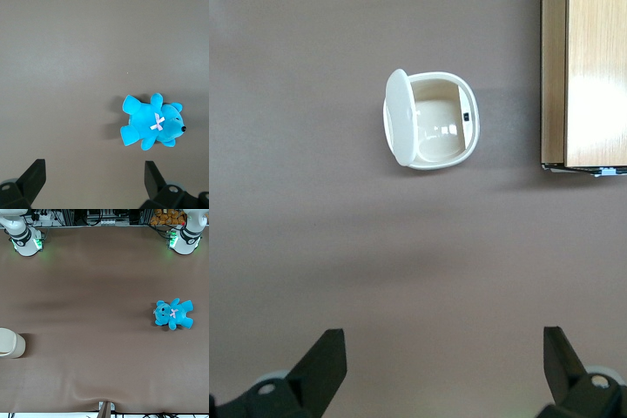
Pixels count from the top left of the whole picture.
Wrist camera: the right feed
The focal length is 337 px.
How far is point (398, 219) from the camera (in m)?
0.62
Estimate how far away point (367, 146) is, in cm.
60.1
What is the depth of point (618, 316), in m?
0.66
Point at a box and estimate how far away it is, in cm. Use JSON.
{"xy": [626, 83], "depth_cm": 43.4}
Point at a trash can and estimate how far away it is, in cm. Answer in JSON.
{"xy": [433, 119], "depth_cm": 59.0}
